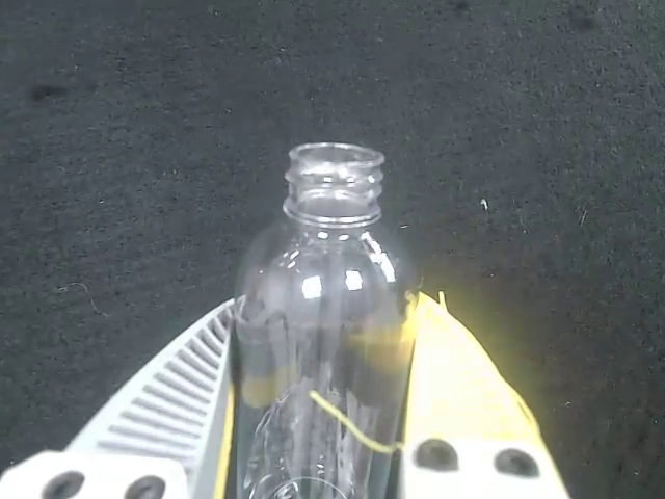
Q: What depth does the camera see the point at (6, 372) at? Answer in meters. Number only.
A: 0.214
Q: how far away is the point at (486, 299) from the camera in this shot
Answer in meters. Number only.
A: 0.232
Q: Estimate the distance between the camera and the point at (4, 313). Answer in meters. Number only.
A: 0.215
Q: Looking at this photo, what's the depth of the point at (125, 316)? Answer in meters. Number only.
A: 0.220
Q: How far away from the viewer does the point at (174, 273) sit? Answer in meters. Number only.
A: 0.221
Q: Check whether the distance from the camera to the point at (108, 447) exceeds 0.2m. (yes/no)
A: No.
